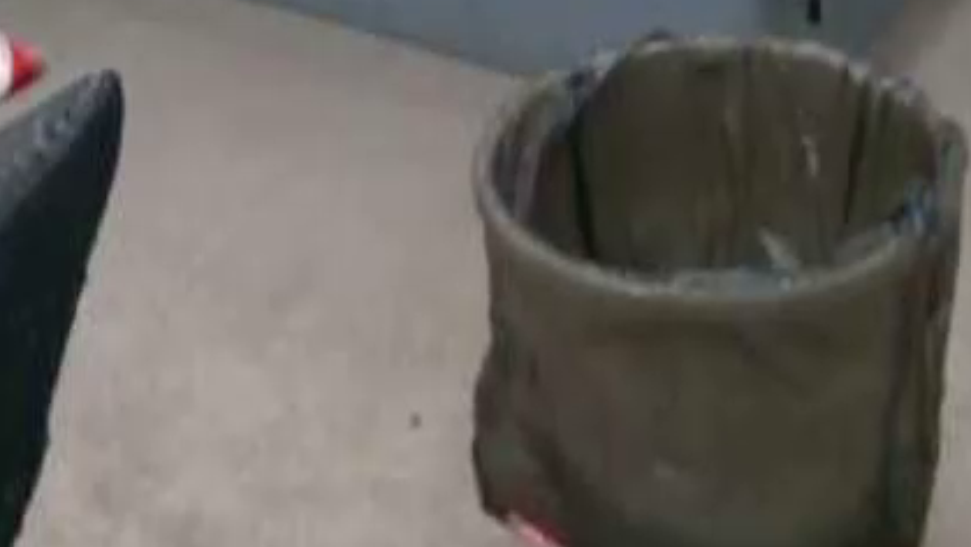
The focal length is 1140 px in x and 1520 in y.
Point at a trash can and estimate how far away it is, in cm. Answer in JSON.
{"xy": [717, 219], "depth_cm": 71.2}
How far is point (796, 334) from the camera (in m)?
0.47
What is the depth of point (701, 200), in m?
0.71
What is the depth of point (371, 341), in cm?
96.4
